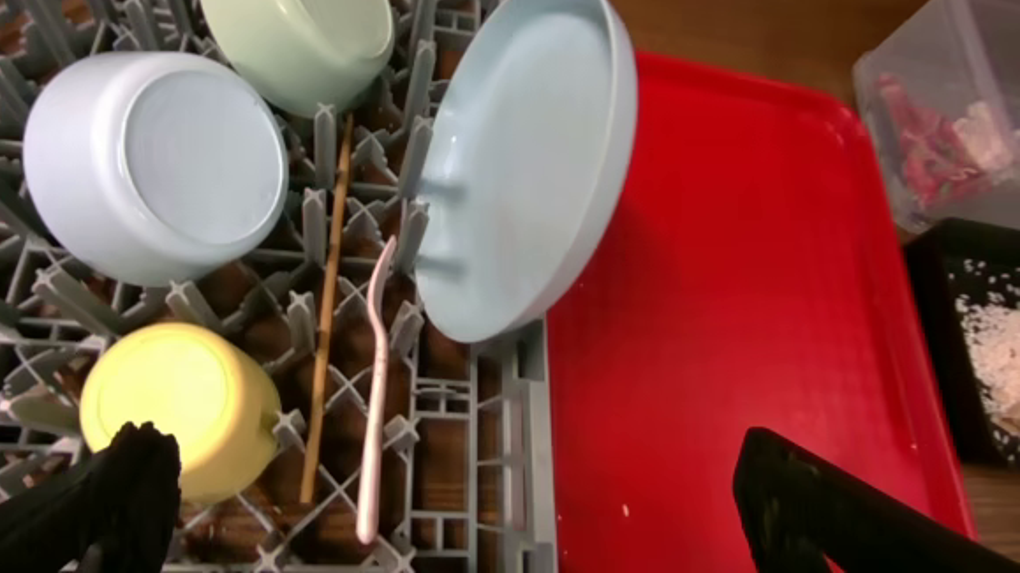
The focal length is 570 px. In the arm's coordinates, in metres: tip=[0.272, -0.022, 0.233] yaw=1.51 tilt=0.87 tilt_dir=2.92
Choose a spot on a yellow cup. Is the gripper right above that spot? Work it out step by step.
Yellow cup: at (177, 379)
Going straight down, the gripper lands at: (373, 481)
Offset right in the image ≈ -0.079 m
Offset up in the image ≈ 0.032 m
Image right, in the arm's axes = (cos(yaw), sin(yaw)) = (cos(1.51), sin(1.51)) = (0.061, 0.998)
Image up, in the arm's axes = (-sin(yaw), cos(yaw)) = (-0.998, 0.061)
Move = offset right × image right + offset up × image up = -0.079 × (0.061, 0.998) + 0.032 × (-0.998, 0.061) = (-0.037, -0.077) m
Goal = tip + move = (0.272, -0.022) + (-0.037, -0.077) = (0.235, -0.099) m
Length of the move = √((-0.037)² + (-0.077)²) = 0.085 m
Lined up (within 0.02 m)? 0.085 ≥ 0.02, so no
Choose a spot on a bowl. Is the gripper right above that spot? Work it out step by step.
Bowl: at (152, 147)
Going straight down, the gripper lands at: (373, 481)
Offset right in the image ≈ -0.107 m
Offset up in the image ≈ 0.129 m
Image right, in the arm's axes = (cos(yaw), sin(yaw)) = (cos(1.51), sin(1.51)) = (0.061, 0.998)
Image up, in the arm's axes = (-sin(yaw), cos(yaw)) = (-0.998, 0.061)
Move = offset right × image right + offset up × image up = -0.107 × (0.061, 0.998) + 0.129 × (-0.998, 0.061) = (-0.135, -0.099) m
Goal = tip + move = (0.272, -0.022) + (-0.135, -0.099) = (0.137, -0.121) m
Length of the move = √((-0.135)² + (-0.099)²) = 0.167 m
Lined up (within 0.02 m)? 0.167 ≥ 0.02, so no
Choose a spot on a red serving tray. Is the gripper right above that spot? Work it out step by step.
Red serving tray: at (731, 327)
Going straight down, the gripper lands at: (373, 481)
Offset right in the image ≈ 0.247 m
Offset up in the image ≈ 0.106 m
Image right, in the arm's axes = (cos(yaw), sin(yaw)) = (cos(1.51), sin(1.51)) = (0.061, 0.998)
Image up, in the arm's axes = (-sin(yaw), cos(yaw)) = (-0.998, 0.061)
Move = offset right × image right + offset up × image up = 0.247 × (0.061, 0.998) + 0.106 × (-0.998, 0.061) = (-0.091, 0.253) m
Goal = tip + move = (0.272, -0.022) + (-0.091, 0.253) = (0.181, 0.231) m
Length of the move = √((-0.091)² + 0.253²) = 0.269 m
Lined up (within 0.02 m)? 0.269 ≥ 0.02, so no
